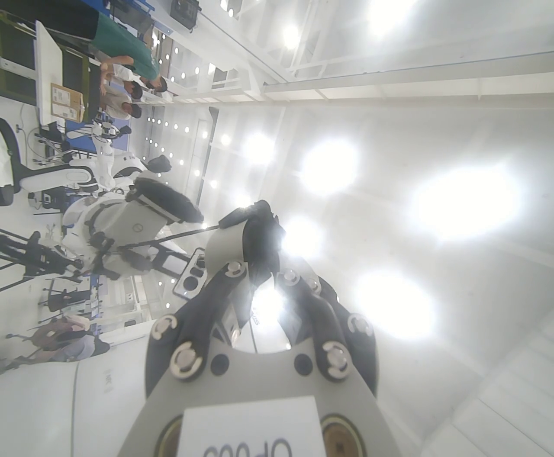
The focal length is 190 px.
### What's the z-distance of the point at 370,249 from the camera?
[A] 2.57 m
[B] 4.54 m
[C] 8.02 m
[A]

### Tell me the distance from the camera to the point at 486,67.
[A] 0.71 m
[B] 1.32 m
[B]

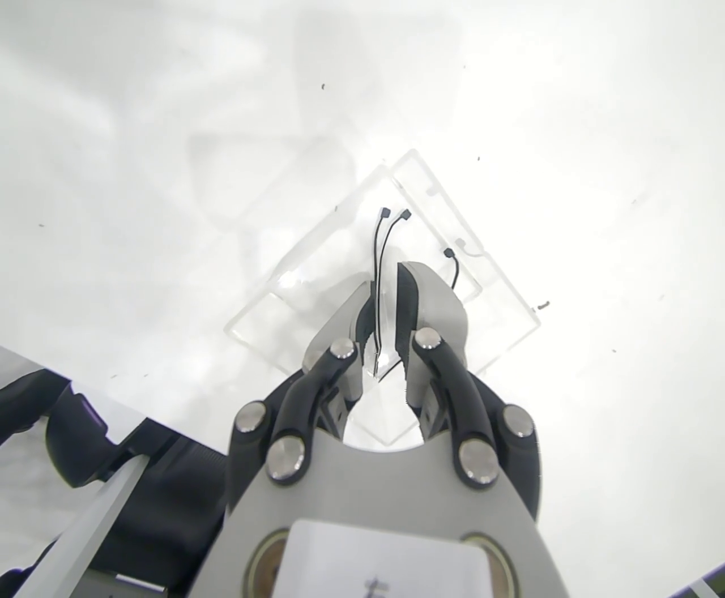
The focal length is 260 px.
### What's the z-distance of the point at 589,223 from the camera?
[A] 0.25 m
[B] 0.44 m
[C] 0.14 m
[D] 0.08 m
[C]

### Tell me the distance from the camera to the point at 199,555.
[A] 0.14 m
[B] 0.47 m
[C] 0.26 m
[B]

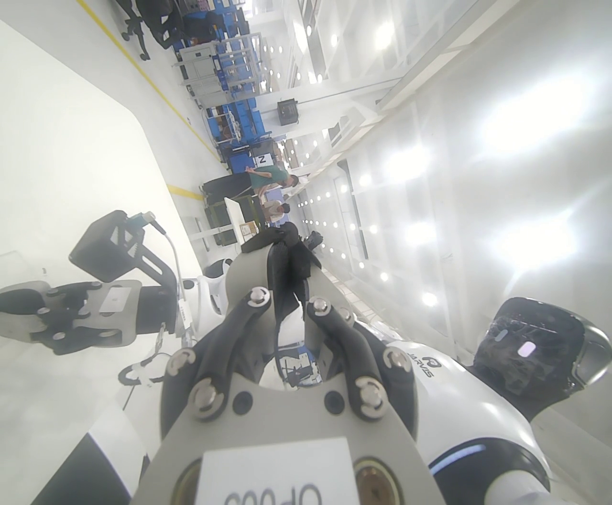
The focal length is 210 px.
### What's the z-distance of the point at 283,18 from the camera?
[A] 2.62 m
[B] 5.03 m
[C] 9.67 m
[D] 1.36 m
[B]

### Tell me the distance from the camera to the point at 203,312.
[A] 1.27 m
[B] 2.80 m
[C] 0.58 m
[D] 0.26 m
[D]

